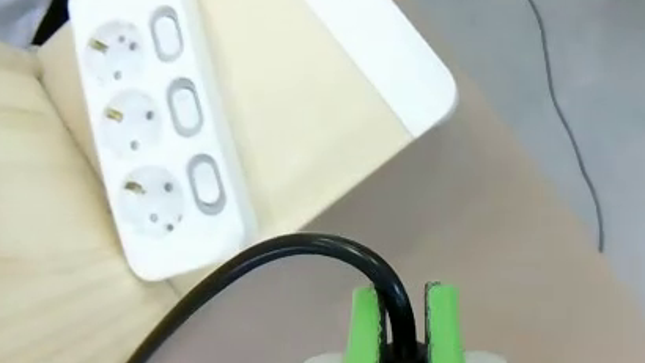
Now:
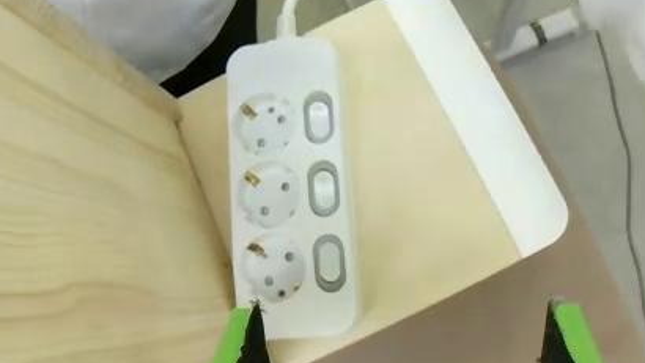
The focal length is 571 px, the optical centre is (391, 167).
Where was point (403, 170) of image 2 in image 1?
[271, 70]
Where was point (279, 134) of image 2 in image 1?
[133, 62]
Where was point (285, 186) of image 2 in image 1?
[150, 114]
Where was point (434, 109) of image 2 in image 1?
[293, 0]
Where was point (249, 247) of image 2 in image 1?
[125, 186]
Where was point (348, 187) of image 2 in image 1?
[210, 100]
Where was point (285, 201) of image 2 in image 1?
[152, 130]
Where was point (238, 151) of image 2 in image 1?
[94, 89]
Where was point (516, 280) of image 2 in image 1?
[419, 163]
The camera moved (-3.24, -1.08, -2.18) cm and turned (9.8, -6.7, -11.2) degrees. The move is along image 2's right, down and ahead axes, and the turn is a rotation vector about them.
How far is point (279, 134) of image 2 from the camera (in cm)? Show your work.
Same point in image 1: (133, 62)
Lens distortion: too large to triangulate
Estimated depth ~ 32.8 cm
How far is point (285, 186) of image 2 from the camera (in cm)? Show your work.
Same point in image 1: (150, 114)
Lens distortion: too large to triangulate
Estimated depth ~ 32.4 cm
